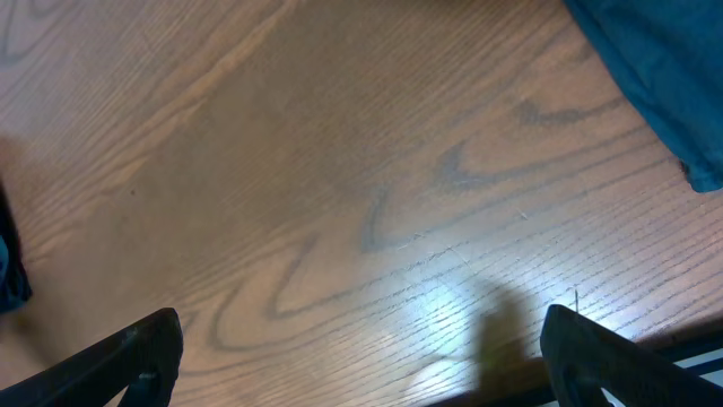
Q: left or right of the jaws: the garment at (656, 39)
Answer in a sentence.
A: In this image, the garment at (656, 39) sits on the gripper's right.
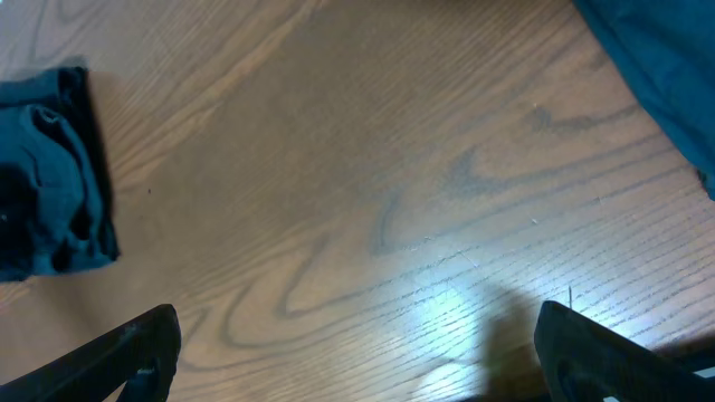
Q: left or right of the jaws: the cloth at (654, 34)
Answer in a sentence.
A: In this image, the cloth at (654, 34) sits on the gripper's right.
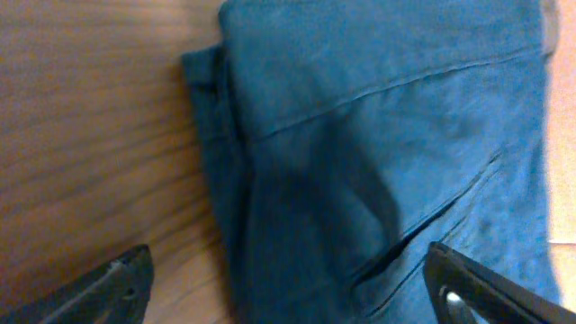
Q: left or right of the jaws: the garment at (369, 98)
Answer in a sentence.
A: In this image, the garment at (369, 98) sits on the gripper's right.
